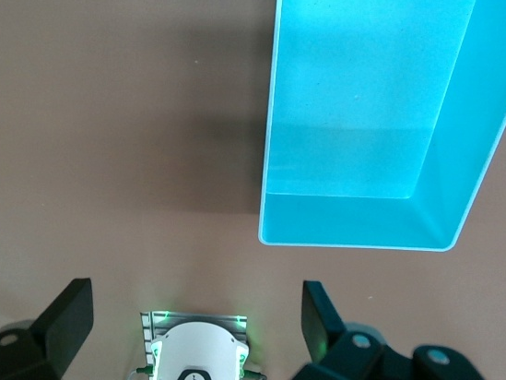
> in gripper frame, up/down to the turquoise bin at [394, 64]? A rough figure will do.
I'd say 14 cm up.
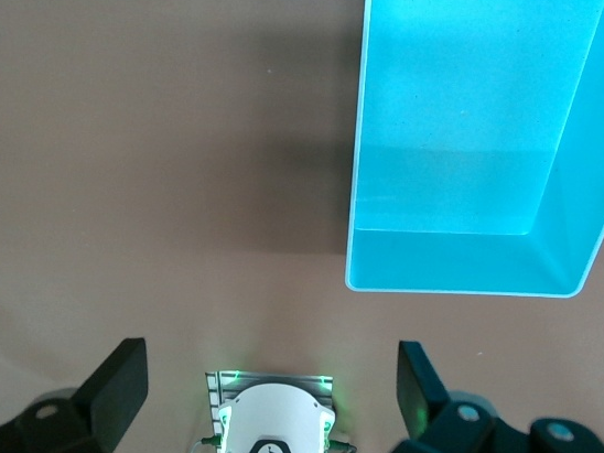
> in gripper frame, up/down to the turquoise bin at [506, 95]? A rough figure will do.
I'd say 13 cm up.
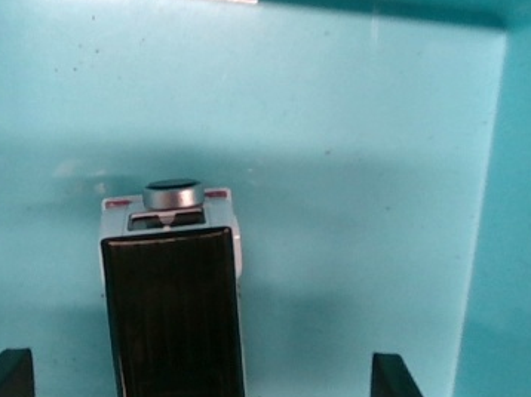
> in gripper frame, up/down to the turquoise bin at [444, 89]? A rough figure will do.
I'd say 8 cm up.
